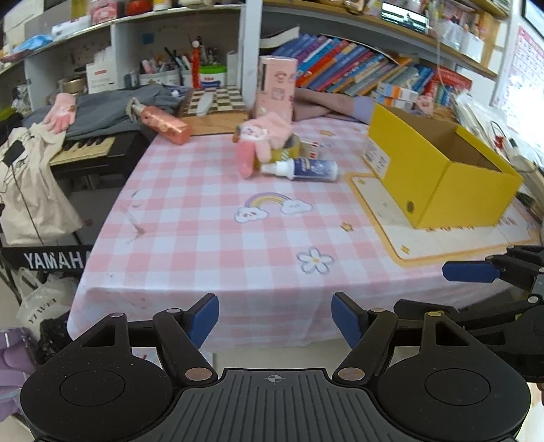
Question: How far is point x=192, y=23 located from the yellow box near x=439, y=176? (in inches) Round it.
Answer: 36

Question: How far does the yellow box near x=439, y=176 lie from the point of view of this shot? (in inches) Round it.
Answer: 11

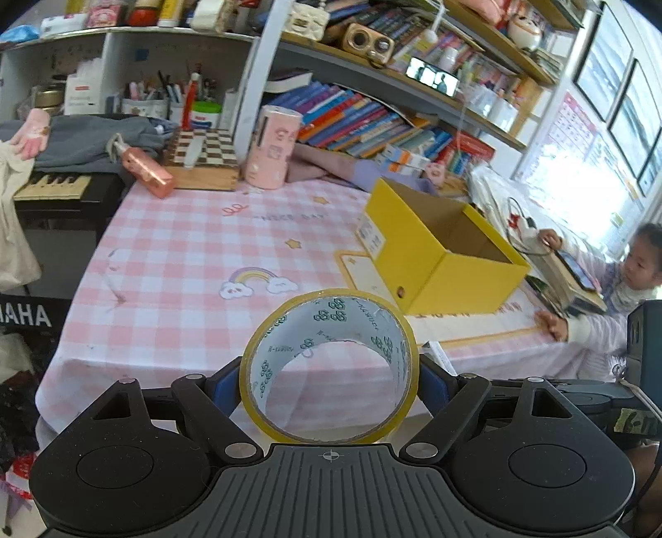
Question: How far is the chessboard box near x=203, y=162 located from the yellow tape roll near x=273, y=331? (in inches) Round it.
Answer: 19

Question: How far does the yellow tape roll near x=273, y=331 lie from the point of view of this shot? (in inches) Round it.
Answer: 6

